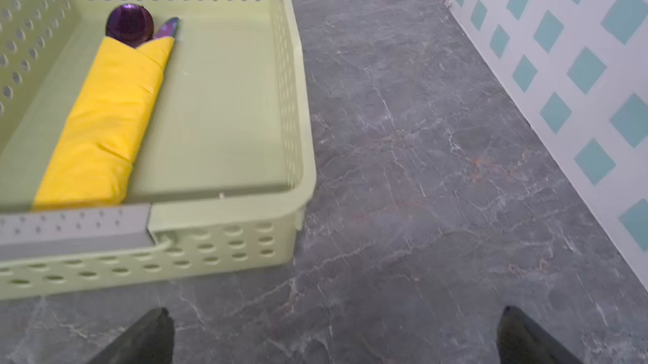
- How far is it, along the gripper's heading, from the fingertips to the basket at pixel (228, 237)? I need it in mm. No need to be exact. Say it as you would aloud.
- sixty-three millimetres
- How far is it, along the gripper's heading, from the fingertips to the paper napkin at pixel (102, 126)? I need it in mm. No need to be exact. Say it as you would aloud.
- one hundred forty-nine millimetres
- How far is it, along the gripper's heading, from the fingertips to the utensils at pixel (129, 24)? I need it in mm. No need to be exact. Say it as you would aloud.
- two hundred fifty-one millimetres
- Quick one: in the hand's frame, is the utensils at pixel (129, 24) up or down from the tool line, and how far? I need it in mm. No need to be exact. Say it as you would aloud.
- forty-two millimetres up
- Lateral offset direction of the paper napkin at pixel (102, 126) relative to the TCP: left or right?
- left
- Checking alignment with the utensils at pixel (129, 24): does the arm go left or right?
- left
- I need to center on the basket at pixel (228, 237). Shift left or right?
- left
